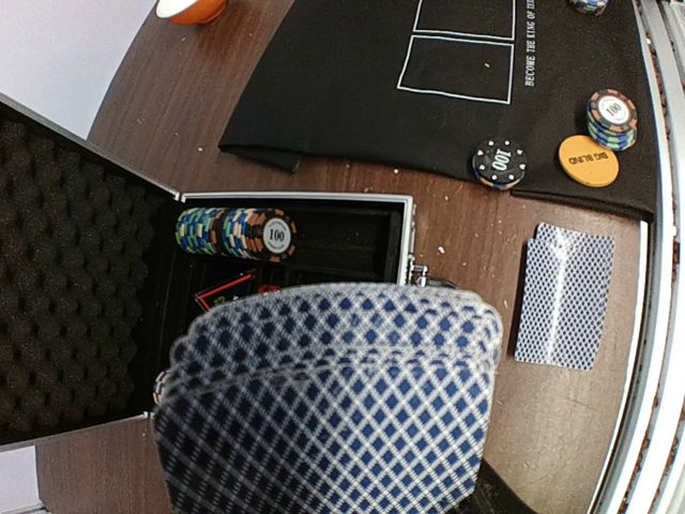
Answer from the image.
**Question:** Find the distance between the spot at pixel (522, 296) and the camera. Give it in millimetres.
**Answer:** Depth: 231 millimetres.

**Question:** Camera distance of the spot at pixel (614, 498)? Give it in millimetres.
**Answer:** Estimated at 180 millimetres.

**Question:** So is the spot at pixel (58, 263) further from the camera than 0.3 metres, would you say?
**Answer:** no

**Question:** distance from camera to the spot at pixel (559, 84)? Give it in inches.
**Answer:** Approximately 9.5 inches.

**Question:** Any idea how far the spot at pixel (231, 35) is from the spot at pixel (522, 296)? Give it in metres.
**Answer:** It's about 0.435 metres.

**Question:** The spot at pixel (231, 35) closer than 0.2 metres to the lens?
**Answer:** no

